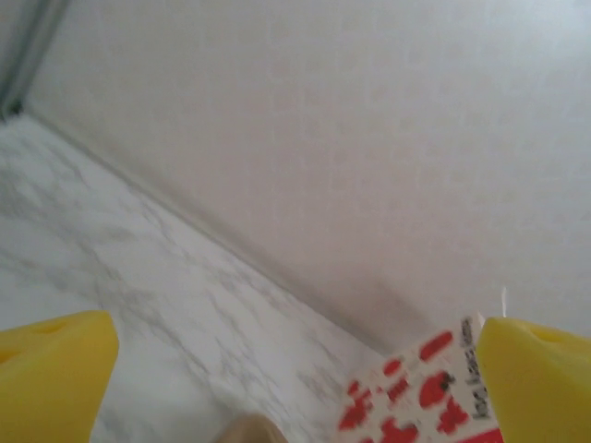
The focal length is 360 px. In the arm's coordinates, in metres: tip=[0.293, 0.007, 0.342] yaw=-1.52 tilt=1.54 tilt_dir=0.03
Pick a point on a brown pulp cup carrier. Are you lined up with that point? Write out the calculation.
Brown pulp cup carrier: at (245, 429)
Going straight down, the gripper lands: below the image
Error right in the image: about 0.166 m
Error up in the image: about 0.140 m
Image right, in the arm's axes = (cos(yaw), sin(yaw)) = (cos(-1.52), sin(-1.52)) = (0.051, -0.999)
Image up, in the arm's axes = (-sin(yaw), cos(yaw)) = (0.999, 0.051)
Move = error right * image right + error up * image up = 0.166 * (0.051, -0.999) + 0.140 * (0.999, 0.051) = (0.148, -0.159) m
New position = tip + move = (0.293, 0.007) + (0.148, -0.159) = (0.441, -0.152) m
Length of the move = sqrt(0.148^2 + (-0.159)^2) = 0.217 m
Lined up (within 0.02 m)? 0.217 >= 0.02, so no
